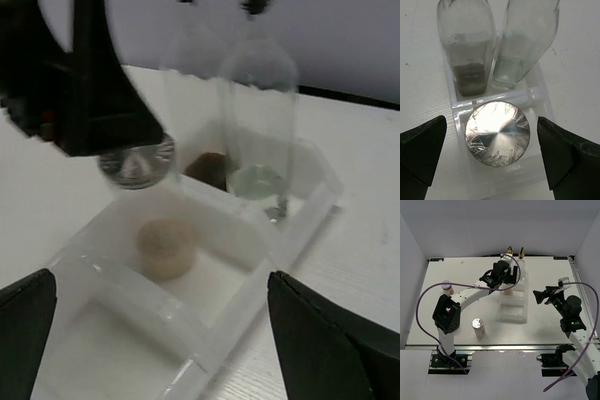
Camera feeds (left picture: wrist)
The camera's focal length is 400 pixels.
The z-distance from the camera to the shaker at column 143, row 163 is 12.9 inches.
To be in line with the shaker at column 143, row 163, the fingertips should slide 0.9 inches to the left.
